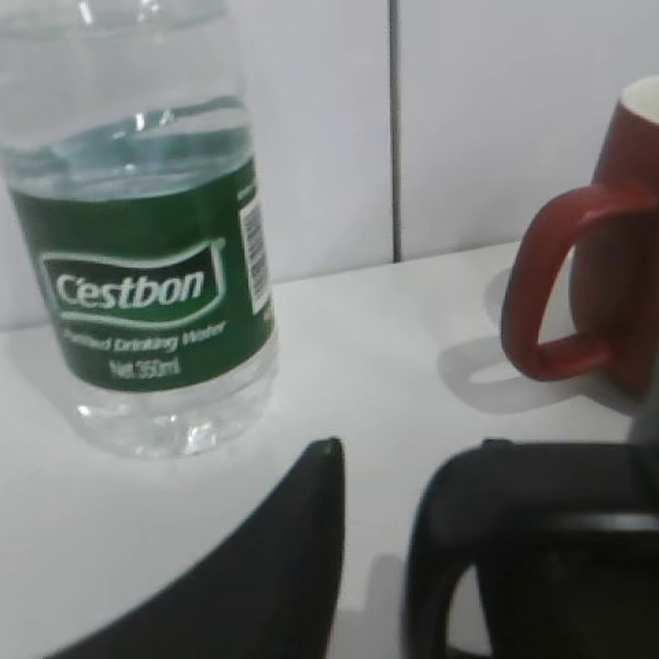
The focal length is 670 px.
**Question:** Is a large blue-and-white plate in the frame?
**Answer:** no

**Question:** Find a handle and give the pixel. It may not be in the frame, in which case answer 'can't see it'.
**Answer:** (435, 549)

